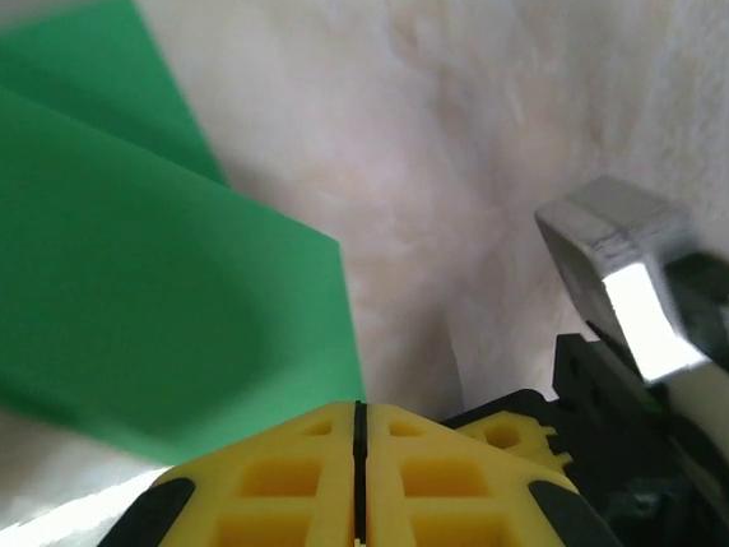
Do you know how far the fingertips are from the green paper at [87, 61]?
84 millimetres.
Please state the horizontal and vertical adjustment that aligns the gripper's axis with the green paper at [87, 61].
Left by 50 millimetres, up by 62 millimetres.
